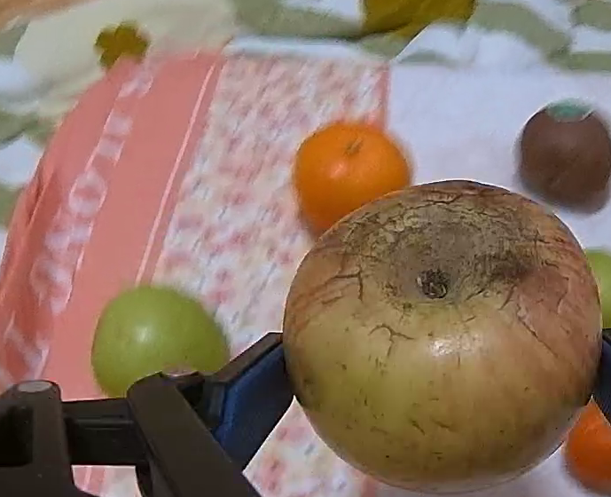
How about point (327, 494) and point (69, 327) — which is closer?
point (327, 494)

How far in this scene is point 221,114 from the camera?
0.394m

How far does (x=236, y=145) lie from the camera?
1.228ft

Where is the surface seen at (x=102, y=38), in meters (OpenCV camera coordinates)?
(-0.254, -0.244, 0.750)

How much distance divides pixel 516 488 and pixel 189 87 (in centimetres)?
30.1

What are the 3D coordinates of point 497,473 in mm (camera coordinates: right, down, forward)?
(35, 44, 120)

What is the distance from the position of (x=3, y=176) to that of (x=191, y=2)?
0.315 m

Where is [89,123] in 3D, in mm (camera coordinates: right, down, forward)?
(-132, -71, 379)

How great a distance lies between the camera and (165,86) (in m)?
0.407

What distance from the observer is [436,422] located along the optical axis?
0.375 ft

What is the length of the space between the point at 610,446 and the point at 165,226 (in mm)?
233

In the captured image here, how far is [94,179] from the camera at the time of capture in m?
0.353

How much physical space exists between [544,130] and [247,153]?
0.530ft

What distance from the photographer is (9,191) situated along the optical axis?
64.7 cm

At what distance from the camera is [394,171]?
0.301 m

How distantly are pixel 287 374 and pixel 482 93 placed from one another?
0.997ft

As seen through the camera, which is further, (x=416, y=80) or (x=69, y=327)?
(x=416, y=80)

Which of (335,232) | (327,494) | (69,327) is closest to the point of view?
(335,232)

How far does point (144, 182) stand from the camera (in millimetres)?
357

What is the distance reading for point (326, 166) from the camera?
0.984ft

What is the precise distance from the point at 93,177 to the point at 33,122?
434 mm

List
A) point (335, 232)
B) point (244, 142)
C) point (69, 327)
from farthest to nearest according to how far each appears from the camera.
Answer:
point (244, 142), point (69, 327), point (335, 232)

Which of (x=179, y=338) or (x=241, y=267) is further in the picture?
(x=241, y=267)
